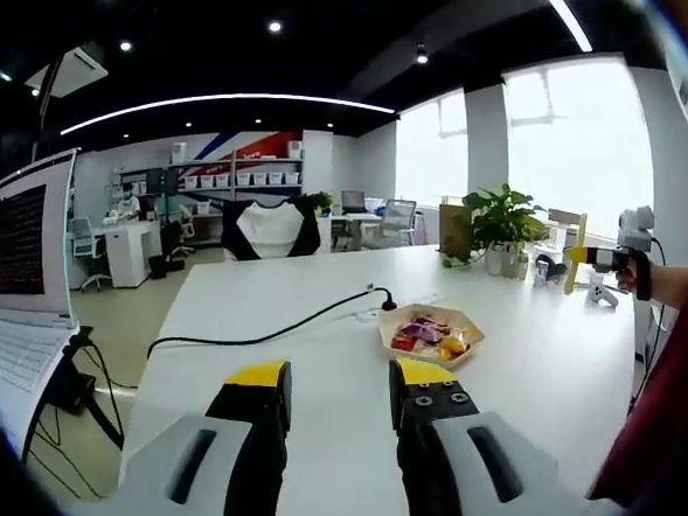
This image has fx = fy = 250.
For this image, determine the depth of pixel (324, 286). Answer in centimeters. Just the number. 72.6
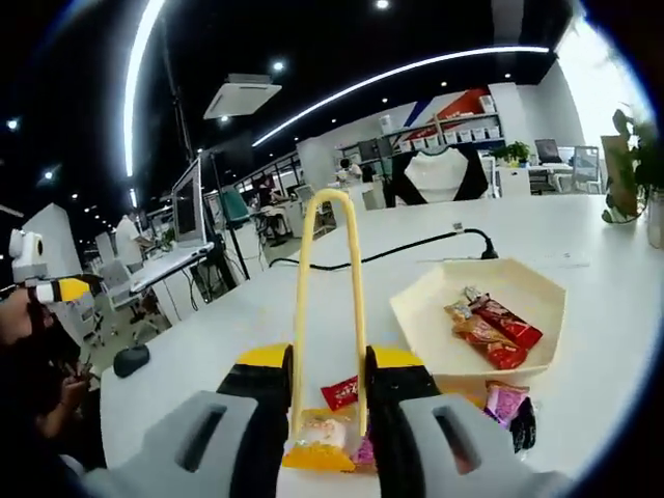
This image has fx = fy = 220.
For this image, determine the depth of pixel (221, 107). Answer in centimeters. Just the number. 234.7
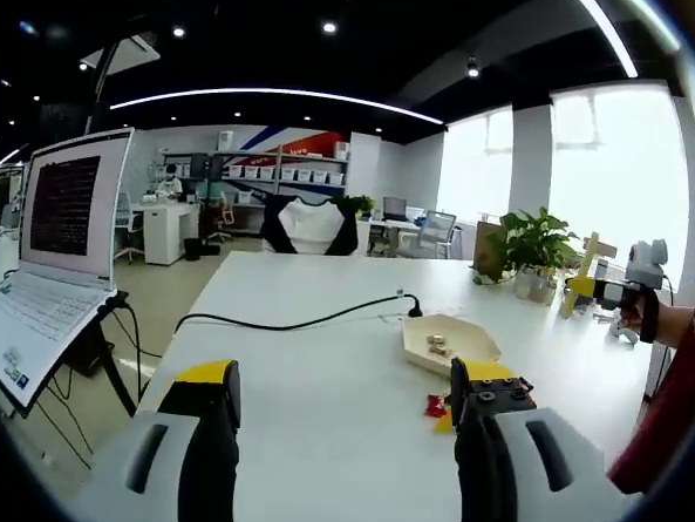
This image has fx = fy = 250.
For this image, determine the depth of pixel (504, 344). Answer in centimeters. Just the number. 46.3
